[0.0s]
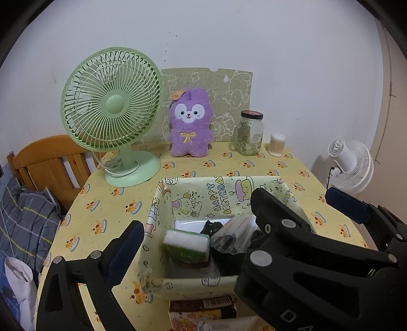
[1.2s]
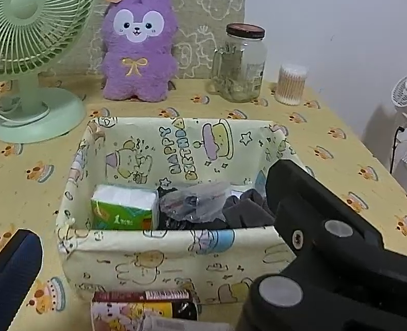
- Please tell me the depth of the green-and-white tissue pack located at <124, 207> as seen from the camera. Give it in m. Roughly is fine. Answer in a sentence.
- Looking through the camera, the green-and-white tissue pack located at <124, 207> is about 0.24 metres away.
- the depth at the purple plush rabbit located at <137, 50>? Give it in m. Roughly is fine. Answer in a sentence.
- The distance between the lens and the purple plush rabbit located at <137, 50> is 0.52 metres.
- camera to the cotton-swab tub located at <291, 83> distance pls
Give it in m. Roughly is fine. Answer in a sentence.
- Relative to the camera, the cotton-swab tub located at <291, 83> sits at a depth of 0.59 metres.
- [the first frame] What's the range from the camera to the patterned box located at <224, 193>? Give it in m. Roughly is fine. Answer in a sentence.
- The distance between the lens and the patterned box located at <224, 193> is 0.24 metres.
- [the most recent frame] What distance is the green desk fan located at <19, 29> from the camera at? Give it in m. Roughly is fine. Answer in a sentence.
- The depth of the green desk fan located at <19, 29> is 0.30 metres.
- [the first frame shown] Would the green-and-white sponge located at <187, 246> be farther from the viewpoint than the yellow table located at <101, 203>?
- no
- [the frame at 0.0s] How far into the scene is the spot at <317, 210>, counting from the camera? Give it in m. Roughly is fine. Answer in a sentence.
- Along the camera's viewing axis, the spot at <317, 210> is 0.30 metres out.
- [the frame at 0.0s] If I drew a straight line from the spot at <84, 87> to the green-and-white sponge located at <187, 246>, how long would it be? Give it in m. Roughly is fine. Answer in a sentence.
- The estimated distance from the green-and-white sponge located at <187, 246> to the spot at <84, 87> is 0.31 metres.
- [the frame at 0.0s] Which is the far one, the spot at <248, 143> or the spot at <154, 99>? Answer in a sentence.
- Of the spot at <248, 143> and the spot at <154, 99>, the one sitting further away is the spot at <248, 143>.
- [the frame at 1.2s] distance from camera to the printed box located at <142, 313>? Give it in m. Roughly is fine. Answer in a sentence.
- The distance between the lens and the printed box located at <142, 313> is 0.20 metres.
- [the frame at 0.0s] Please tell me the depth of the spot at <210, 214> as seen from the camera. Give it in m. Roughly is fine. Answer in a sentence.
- Looking through the camera, the spot at <210, 214> is about 0.26 metres away.
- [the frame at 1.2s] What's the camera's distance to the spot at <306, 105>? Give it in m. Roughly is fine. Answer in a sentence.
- The camera sees the spot at <306, 105> at a depth of 0.62 metres.
